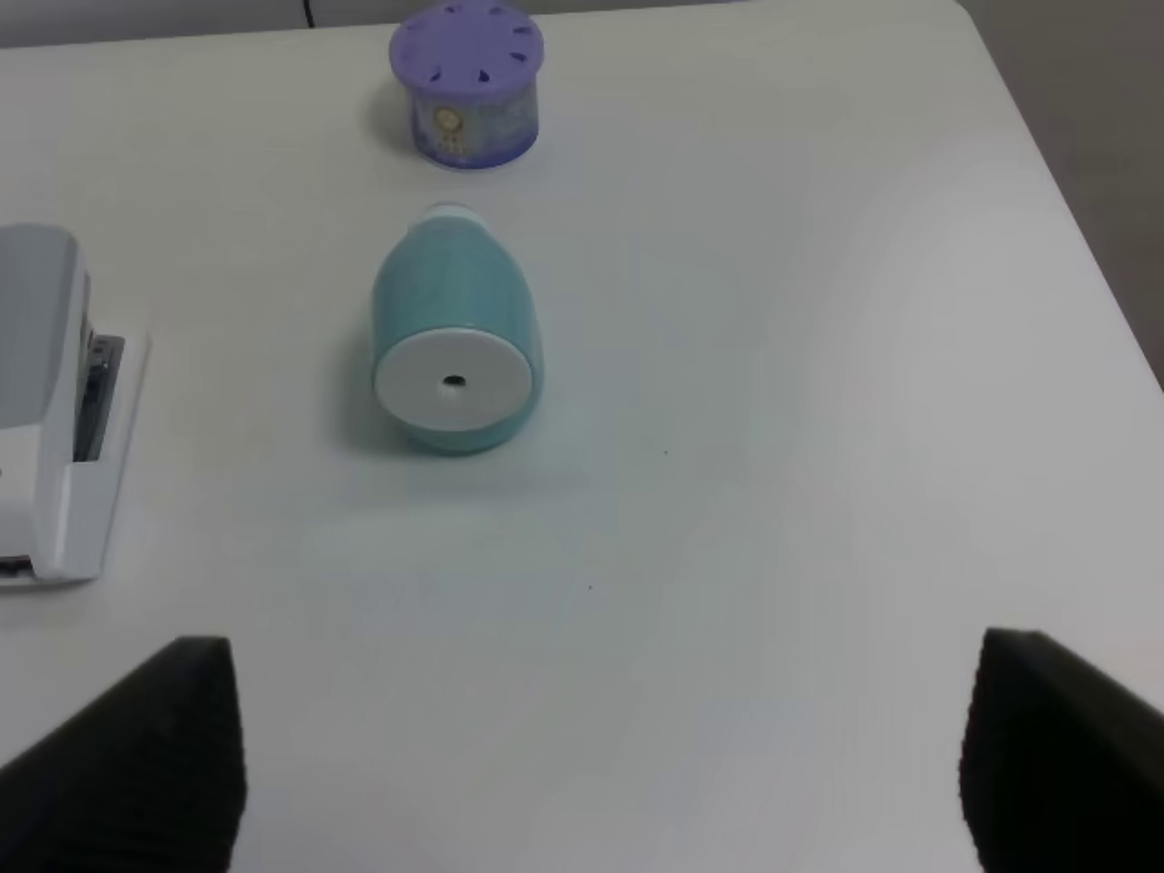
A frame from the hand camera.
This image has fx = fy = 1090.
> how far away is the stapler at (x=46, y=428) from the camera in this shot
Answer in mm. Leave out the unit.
394
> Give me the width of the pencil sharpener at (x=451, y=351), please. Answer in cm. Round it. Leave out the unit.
6
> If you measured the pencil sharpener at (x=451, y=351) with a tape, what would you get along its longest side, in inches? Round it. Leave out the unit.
4
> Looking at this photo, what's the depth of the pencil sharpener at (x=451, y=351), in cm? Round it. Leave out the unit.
39
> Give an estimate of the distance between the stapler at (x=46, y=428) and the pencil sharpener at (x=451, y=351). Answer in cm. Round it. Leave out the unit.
15
